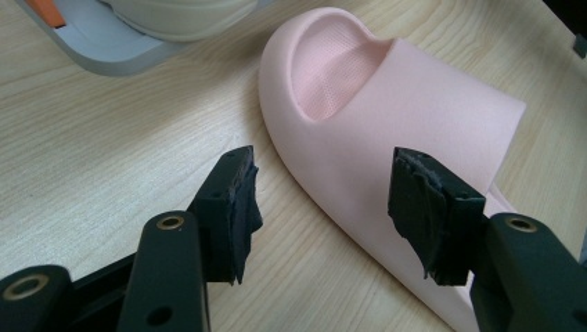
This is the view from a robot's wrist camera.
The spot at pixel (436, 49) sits 281 mm from the camera.
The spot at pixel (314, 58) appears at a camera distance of 186 mm.
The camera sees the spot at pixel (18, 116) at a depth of 138 mm.
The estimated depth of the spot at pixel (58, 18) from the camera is 145 mm.
